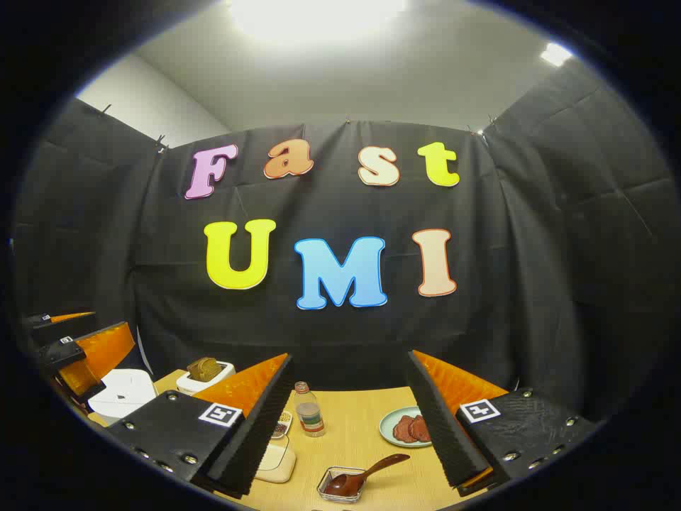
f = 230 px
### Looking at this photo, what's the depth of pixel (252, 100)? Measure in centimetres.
The z-distance from the camera to pixel (252, 100) is 172.6 cm.

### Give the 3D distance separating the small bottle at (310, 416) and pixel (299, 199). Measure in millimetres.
Taking depth into account, the small bottle at (310, 416) and pixel (299, 199) are 856 mm apart.

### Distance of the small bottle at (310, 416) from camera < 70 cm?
Yes.

